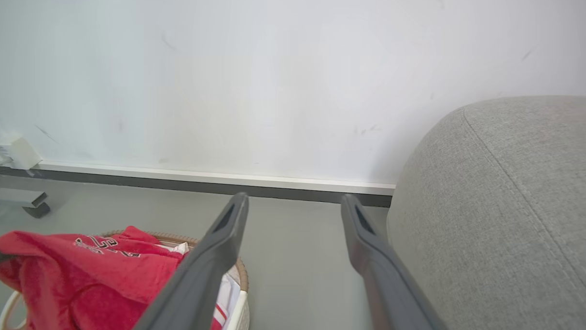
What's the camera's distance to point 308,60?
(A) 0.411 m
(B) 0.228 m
A
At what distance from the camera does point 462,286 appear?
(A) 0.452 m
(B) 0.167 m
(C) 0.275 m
B
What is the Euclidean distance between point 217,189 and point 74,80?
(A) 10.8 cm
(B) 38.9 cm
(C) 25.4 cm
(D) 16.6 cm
B
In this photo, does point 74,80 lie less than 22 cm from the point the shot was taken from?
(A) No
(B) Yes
A
